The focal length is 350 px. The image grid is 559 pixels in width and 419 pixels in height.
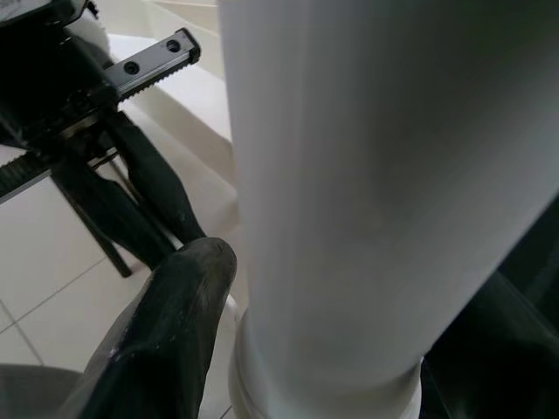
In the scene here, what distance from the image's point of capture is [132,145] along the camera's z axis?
14.9 cm

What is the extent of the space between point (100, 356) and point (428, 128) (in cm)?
5.9

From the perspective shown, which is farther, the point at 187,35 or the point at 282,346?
the point at 187,35

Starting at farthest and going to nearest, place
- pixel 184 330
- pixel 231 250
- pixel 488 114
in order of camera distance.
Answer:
pixel 231 250, pixel 184 330, pixel 488 114

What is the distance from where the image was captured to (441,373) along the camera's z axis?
70 mm

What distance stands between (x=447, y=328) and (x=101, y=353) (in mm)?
61

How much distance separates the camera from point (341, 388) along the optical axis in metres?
0.07

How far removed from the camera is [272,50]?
0.151ft

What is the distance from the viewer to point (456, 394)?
0.07m

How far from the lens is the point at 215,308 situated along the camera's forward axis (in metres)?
0.07

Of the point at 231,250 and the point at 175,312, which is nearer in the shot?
the point at 175,312

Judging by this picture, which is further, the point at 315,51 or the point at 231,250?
the point at 231,250

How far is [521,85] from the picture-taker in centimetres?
4.0

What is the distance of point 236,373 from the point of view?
0.09 metres

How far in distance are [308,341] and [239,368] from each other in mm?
33

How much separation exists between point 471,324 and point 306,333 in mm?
29

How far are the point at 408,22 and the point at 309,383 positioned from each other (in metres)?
0.06

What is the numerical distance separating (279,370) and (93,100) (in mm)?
124

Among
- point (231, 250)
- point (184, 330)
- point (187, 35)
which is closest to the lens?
point (184, 330)

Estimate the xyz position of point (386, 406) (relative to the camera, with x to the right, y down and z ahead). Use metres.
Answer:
(0.022, 0.042, 0.072)

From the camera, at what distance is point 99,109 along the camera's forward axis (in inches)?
5.56

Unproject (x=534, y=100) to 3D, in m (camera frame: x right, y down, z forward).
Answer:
(0.030, -0.012, 0.041)

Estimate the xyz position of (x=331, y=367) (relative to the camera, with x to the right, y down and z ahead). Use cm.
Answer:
(0.9, 3.0, 6.4)
